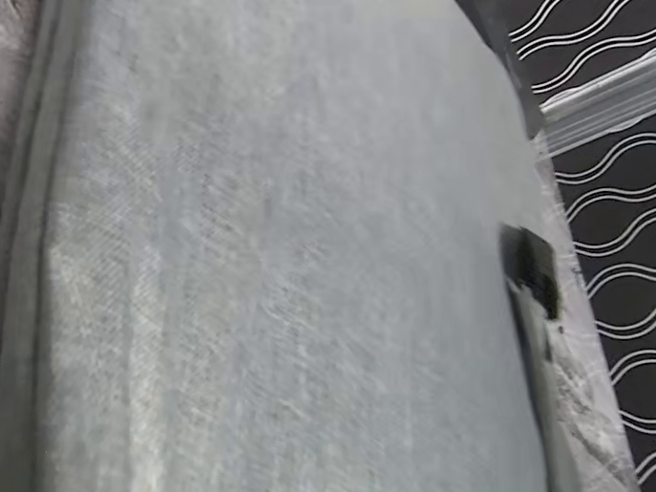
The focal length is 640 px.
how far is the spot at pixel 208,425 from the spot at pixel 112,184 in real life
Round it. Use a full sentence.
From the spot at pixel 112,184 to the spot at pixel 208,425 it is 4 centimeters.
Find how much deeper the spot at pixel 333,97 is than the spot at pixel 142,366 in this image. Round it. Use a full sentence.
The spot at pixel 333,97 sits deeper in the scene than the spot at pixel 142,366, by 9 centimeters.
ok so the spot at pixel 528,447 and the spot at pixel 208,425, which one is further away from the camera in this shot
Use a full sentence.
Checking the spot at pixel 528,447 against the spot at pixel 208,425, the farther from the camera turns out to be the spot at pixel 528,447.
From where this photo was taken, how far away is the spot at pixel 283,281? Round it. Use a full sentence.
Measured from the camera, the spot at pixel 283,281 is 14 centimeters away.
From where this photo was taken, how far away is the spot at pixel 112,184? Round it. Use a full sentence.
Judging by eye, the spot at pixel 112,184 is 11 centimeters from the camera.
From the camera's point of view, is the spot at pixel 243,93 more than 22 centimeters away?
No.
